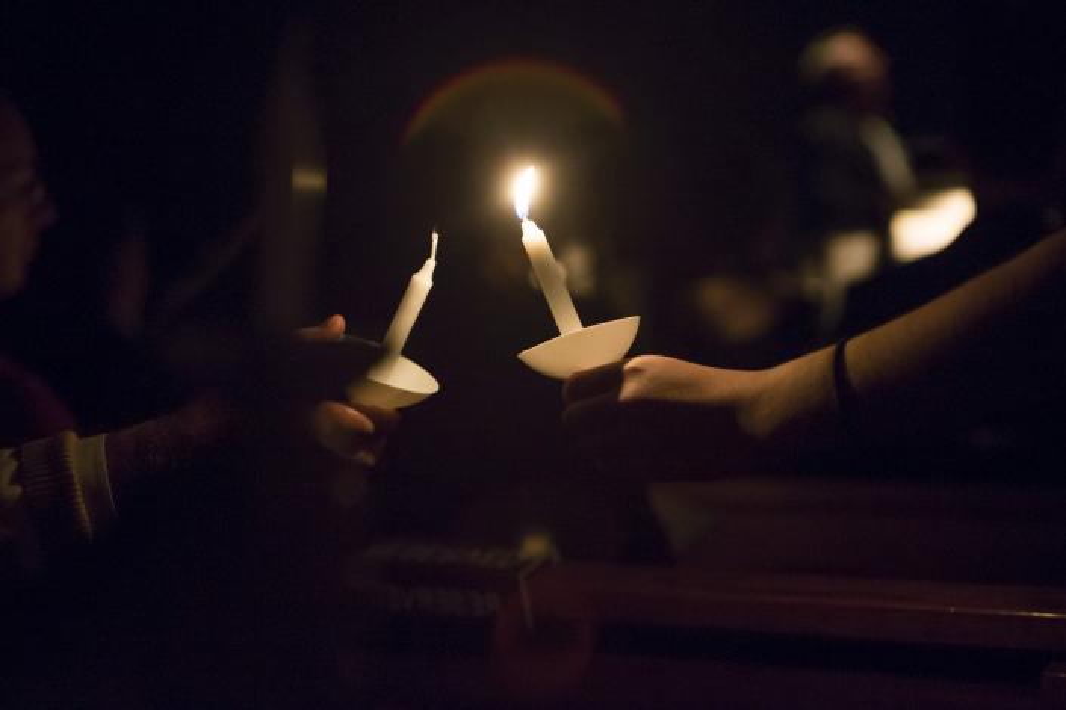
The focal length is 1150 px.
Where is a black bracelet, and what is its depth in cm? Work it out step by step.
Pixel: (844, 393)
Edge pixels: (838, 343), (852, 443)
Span in pixels = sqrt((852 - 838)**2 + (443 - 343)**2) = 101 px
Physical span ~ 6.0 cm
Distance from the camera = focal length * physical span / span in pixels = 1150 * 6.0 / 101 = 68.3 cm
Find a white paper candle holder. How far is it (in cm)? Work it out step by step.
Pixel: (582, 348)
Edge pixels: (525, 363), (638, 327)
Span in pixels = sqrt((638 - 525)**2 + (363 - 327)**2) = 119 px
Physical span ~ 7.2 cm
Distance from the camera = focal length * physical span / span in pixels = 1150 * 7.2 / 119 = 69.6 cm
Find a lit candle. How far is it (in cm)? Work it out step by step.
Pixel: (543, 257)
Edge pixels: (519, 174), (567, 331)
Span in pixels = sqrt((567 - 519)**2 + (331 - 174)**2) = 164 px
Physical span ~ 9.9 cm
Distance from the camera = focal length * physical span / span in pixels = 1150 * 9.9 / 164 = 69.4 cm
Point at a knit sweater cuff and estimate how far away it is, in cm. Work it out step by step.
Pixel: (67, 487)
Edge pixels: (59, 434), (74, 541)
Span in pixels = sqrt((74 - 59)**2 + (541 - 434)**2) = 108 px
Physical span ~ 7.0 cm
Distance from the camera = focal length * physical span / span in pixels = 1150 * 7.0 / 108 = 74.5 cm
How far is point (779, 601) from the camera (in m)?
0.684
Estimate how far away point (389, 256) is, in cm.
105.6
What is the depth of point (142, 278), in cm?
103.5
